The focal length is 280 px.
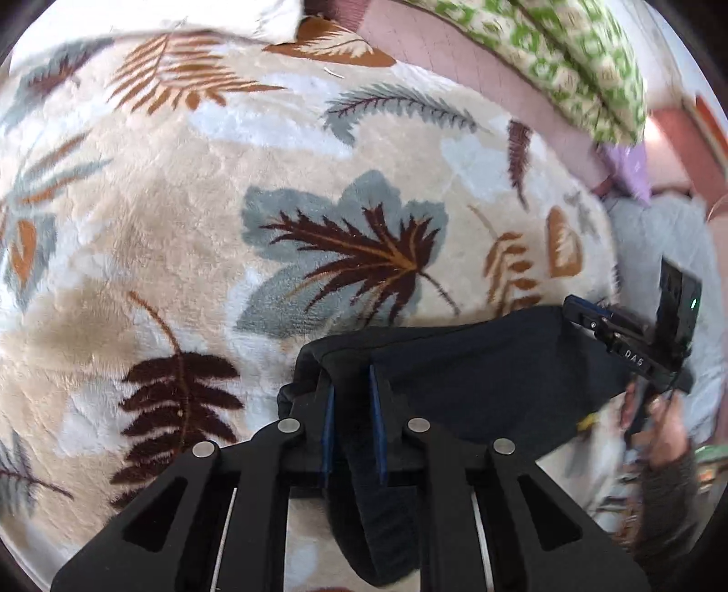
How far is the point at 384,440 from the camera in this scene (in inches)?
2.90

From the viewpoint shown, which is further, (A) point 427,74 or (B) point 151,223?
(A) point 427,74

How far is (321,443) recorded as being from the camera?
7.4cm

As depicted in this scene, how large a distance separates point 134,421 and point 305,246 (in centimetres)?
13.5

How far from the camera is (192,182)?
138 millimetres

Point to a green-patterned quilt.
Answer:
[569,59]

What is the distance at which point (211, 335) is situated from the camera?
0.13 metres

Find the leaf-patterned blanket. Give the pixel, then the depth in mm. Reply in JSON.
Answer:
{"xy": [190, 191], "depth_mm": 136}

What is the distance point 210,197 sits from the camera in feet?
0.46

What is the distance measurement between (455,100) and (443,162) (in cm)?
16.1

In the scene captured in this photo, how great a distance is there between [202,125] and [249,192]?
6.9cm

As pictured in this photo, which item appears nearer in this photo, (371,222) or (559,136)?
(371,222)

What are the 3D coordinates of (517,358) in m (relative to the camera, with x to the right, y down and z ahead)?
(0.128, 0.046, 0.184)

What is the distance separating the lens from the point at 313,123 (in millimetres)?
183

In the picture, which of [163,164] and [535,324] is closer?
[163,164]

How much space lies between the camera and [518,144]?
0.33 m

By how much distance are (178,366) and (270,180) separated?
0.395 ft

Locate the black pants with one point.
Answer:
(478, 364)

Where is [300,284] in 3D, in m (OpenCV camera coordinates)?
(-0.028, -0.008, 0.154)

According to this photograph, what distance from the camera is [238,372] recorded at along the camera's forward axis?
127 mm
